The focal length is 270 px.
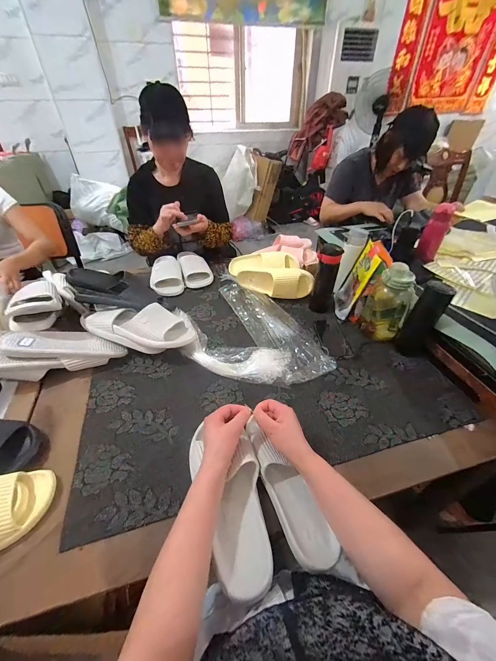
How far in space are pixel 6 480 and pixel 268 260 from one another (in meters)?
0.87

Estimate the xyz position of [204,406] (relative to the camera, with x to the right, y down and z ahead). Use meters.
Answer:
(-0.099, 0.172, 0.615)

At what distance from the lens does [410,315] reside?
0.76 meters

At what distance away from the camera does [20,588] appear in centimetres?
37.9

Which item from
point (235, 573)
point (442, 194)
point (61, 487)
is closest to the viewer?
point (235, 573)

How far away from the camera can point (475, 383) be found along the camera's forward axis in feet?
2.08

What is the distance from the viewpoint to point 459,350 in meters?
0.65

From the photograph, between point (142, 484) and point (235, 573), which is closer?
point (235, 573)

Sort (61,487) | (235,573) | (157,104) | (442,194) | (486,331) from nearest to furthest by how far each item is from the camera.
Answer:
(235,573)
(61,487)
(486,331)
(157,104)
(442,194)

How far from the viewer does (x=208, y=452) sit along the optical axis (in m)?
0.44

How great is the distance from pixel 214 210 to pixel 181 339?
789mm

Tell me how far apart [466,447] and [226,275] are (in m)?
0.85

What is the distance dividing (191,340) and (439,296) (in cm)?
63.3

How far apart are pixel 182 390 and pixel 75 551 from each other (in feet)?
1.05

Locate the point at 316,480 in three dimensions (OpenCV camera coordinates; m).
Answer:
(0.106, 0.232, 0.420)

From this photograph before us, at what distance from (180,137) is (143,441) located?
0.98m

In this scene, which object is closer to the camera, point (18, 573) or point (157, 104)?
point (18, 573)

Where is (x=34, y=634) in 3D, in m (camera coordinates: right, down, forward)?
(-0.548, 0.779, 0.696)

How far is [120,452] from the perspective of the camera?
0.53 meters

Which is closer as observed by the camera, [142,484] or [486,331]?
[142,484]

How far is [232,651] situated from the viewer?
0.29 metres

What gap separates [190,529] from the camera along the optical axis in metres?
0.38

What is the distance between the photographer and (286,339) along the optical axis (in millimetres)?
779
